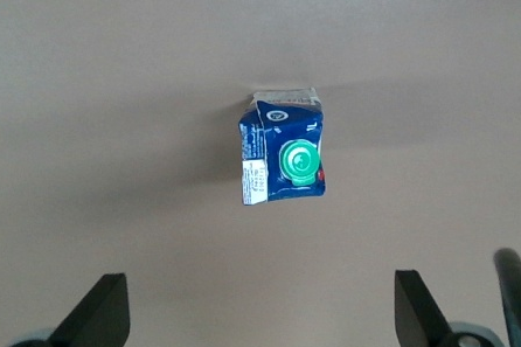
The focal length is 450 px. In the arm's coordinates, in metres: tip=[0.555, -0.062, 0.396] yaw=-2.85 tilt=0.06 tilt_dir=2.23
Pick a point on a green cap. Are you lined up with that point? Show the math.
Green cap: pixel (300, 155)
Where the gripper would land: (270, 145)
Gap right in the picture ≈ 0.025 m
Gap up in the picture ≈ -0.008 m
Picture right, in the arm's axes = (cos(yaw), sin(yaw)) = (cos(-2.85), sin(-2.85)) = (-0.958, -0.287)
Picture up, in the arm's axes = (-sin(yaw), cos(yaw)) = (0.287, -0.958)
Move = gap right × picture right + gap up × picture up = 0.025 × (-0.958, -0.287) + (-0.008) × (0.287, -0.958) = (-0.026, 0.000) m
Target = tip + move = (0.555, -0.062) + (-0.026, 0.000) = (0.529, -0.062) m
Length of the move = √((-0.026)² + 0.000²) = 0.026 m
Lined up (within 0.02 m)? 0.026 ≥ 0.02, so no
